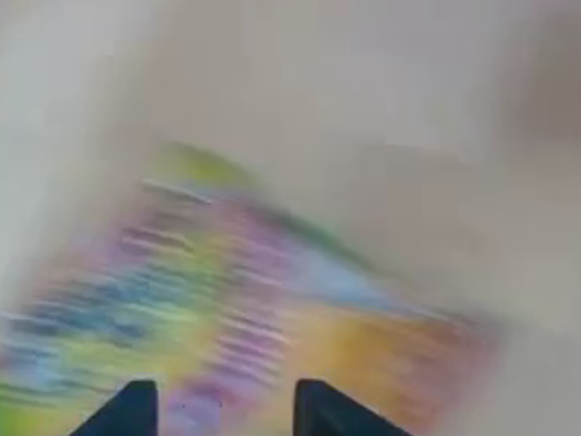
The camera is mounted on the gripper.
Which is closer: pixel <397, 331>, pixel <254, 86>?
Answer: Pixel <397, 331>.
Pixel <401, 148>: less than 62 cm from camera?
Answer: Yes.
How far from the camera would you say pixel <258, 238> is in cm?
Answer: 25.5 cm.
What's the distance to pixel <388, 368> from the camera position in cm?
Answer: 23.6 cm.
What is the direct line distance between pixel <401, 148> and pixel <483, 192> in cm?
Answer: 3.1 cm.
